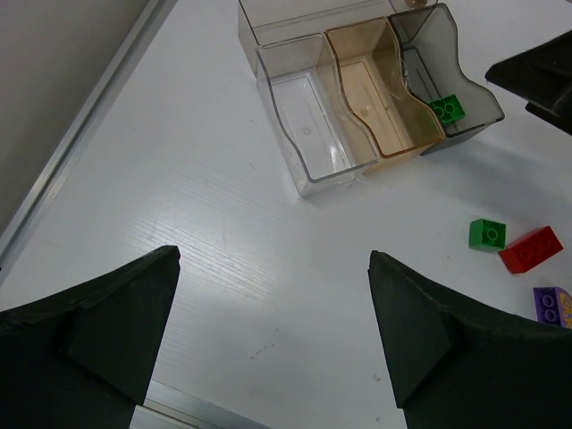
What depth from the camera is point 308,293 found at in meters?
0.380

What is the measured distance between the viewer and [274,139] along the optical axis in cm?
41.3

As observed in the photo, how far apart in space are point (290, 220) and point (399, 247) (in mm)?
130

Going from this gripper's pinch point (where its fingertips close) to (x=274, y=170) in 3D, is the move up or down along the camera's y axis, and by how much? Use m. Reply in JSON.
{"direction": "up", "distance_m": 0.071}

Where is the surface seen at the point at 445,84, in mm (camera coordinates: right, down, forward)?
(204, -171, 446)

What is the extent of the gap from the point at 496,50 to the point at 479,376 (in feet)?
1.847

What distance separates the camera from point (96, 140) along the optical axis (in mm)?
387

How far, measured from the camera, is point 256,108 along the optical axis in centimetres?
41.8

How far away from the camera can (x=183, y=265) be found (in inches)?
14.55

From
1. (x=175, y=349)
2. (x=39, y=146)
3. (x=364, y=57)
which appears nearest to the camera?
(x=175, y=349)

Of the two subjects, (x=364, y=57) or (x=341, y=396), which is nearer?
(x=341, y=396)

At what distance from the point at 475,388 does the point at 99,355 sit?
0.087 metres

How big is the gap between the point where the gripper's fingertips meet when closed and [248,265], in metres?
0.234

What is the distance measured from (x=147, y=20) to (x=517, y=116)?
1.640 ft

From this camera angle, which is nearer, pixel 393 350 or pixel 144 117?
pixel 393 350

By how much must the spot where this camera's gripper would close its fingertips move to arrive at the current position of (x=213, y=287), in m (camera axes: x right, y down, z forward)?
(-0.070, 0.056, 0.219)

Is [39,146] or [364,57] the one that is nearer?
[39,146]

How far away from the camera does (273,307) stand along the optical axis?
1.219 ft

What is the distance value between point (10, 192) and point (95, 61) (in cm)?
18.2

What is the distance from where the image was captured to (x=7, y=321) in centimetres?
6.9

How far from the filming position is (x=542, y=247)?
40.4 centimetres

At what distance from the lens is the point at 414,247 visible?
0.406 m

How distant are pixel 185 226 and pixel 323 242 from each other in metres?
0.152

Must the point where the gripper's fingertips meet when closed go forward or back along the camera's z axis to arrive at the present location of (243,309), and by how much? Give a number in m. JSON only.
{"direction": "forward", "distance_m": 0.218}

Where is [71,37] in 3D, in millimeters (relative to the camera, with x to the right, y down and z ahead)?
(-235, -199, 382)

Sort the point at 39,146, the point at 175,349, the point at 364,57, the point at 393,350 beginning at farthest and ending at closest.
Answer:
the point at 364,57 > the point at 39,146 > the point at 175,349 > the point at 393,350

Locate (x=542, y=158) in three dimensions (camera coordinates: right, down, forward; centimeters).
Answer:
(33.7, -7.8, 45.7)
